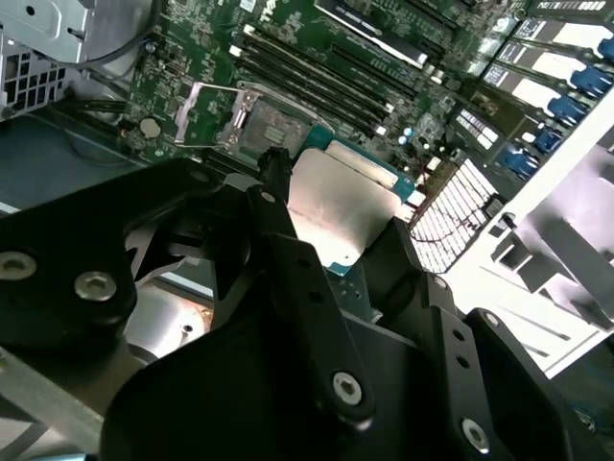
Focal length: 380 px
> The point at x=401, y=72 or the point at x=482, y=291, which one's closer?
The point at x=401, y=72.
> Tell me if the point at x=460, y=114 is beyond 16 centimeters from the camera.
Yes.
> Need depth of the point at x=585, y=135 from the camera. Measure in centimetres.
21.8 centimeters.
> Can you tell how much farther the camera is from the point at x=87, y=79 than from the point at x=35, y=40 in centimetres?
10.5 centimeters.
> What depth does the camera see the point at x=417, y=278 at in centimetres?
12.5 centimeters.
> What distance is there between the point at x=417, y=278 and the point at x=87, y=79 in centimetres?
39.3 centimeters.
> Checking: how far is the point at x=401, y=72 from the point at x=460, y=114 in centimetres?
6.6 centimeters.
